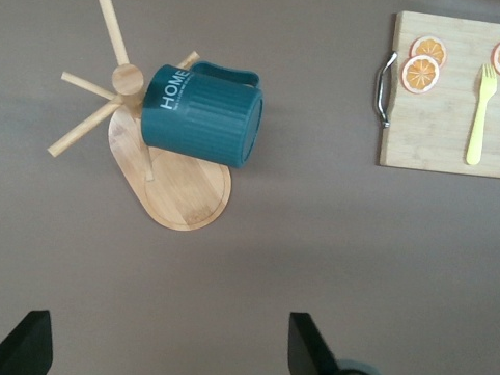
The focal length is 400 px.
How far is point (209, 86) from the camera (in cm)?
35.5
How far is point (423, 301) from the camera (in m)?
0.659
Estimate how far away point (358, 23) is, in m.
0.622
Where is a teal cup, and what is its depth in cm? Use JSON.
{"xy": [202, 111], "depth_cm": 34.8}
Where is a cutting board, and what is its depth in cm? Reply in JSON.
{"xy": [427, 133], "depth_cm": 62.6}
